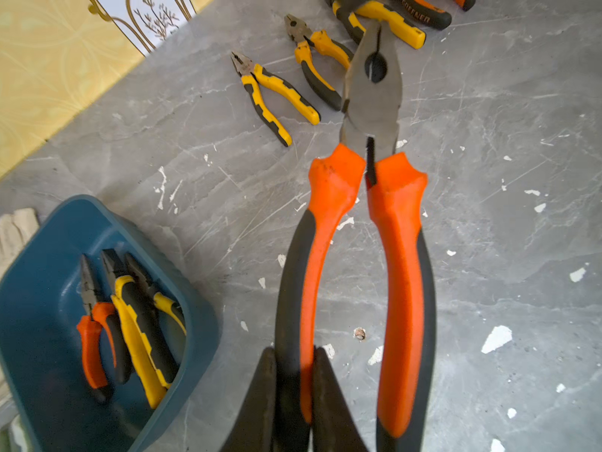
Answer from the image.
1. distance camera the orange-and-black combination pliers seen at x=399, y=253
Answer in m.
approx. 0.078 m
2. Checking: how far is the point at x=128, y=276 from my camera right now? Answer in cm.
approx. 27.2 cm
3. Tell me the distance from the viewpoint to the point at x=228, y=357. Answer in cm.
approx. 25.0 cm
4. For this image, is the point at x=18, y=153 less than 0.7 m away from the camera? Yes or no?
yes
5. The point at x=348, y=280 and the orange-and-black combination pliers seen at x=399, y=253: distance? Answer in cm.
approx. 17.0 cm
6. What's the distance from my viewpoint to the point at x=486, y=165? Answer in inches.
approx. 9.5 in
